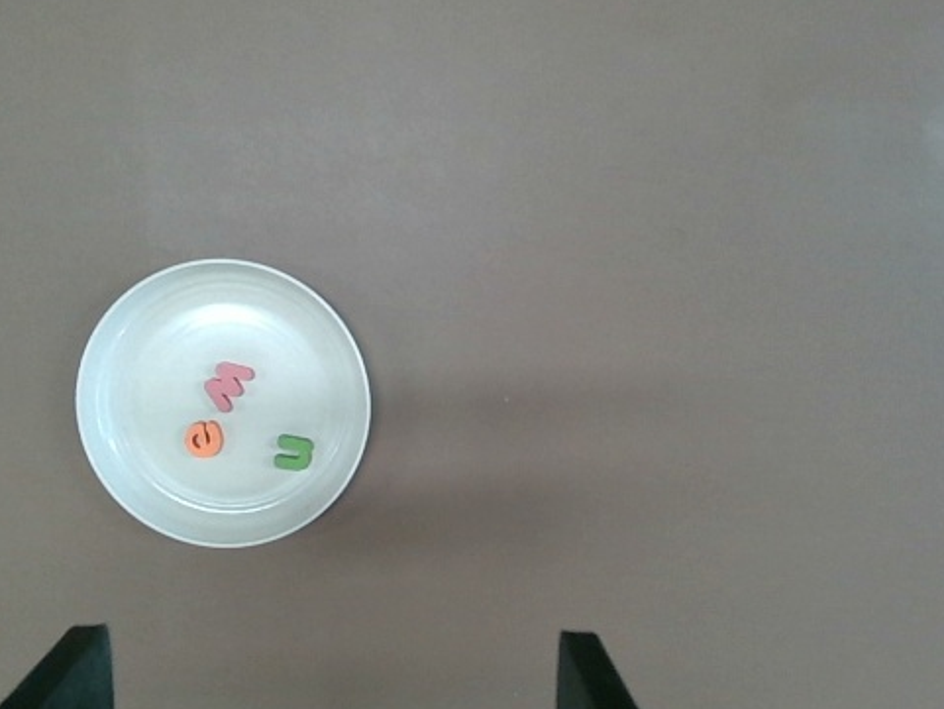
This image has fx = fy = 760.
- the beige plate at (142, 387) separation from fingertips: 40.3 cm.
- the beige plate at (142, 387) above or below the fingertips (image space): Above.
